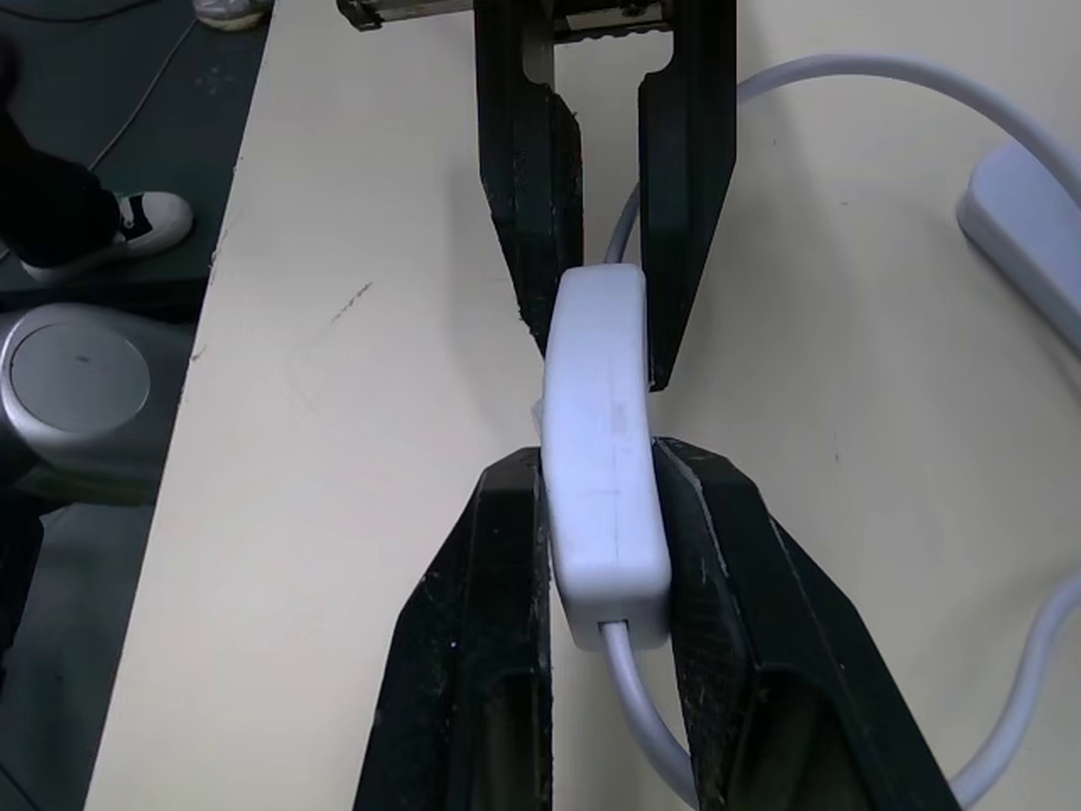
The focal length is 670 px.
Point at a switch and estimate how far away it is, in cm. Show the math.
Position in the image: (600, 457)
Endpoints: (543, 464), (651, 454)
Apparent span = √((651 - 543)² + (464 - 454)²) = 108 px
True span ≈ 1.3 cm
Depth = focal length × true span / apparent span = 670 × 1.3 / 108 = 8.1 cm
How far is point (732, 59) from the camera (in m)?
0.111
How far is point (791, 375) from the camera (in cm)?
17.8
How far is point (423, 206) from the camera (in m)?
0.202
